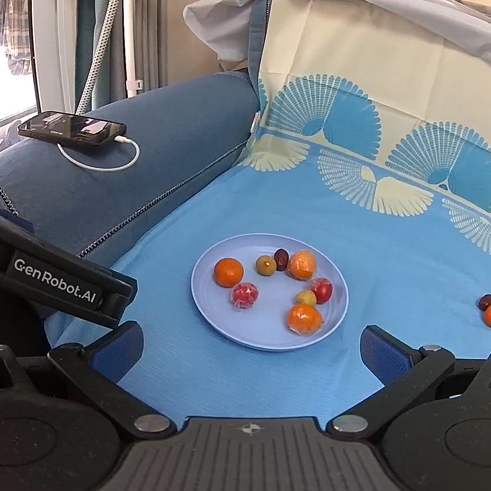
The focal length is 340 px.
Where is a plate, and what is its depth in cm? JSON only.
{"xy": [260, 326], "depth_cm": 39.4}
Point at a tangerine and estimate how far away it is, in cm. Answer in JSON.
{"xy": [228, 271], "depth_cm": 42.7}
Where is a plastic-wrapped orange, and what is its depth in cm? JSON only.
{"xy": [303, 265], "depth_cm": 44.9}
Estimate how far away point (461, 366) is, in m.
0.079
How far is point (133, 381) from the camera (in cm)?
32.3
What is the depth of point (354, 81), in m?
0.654
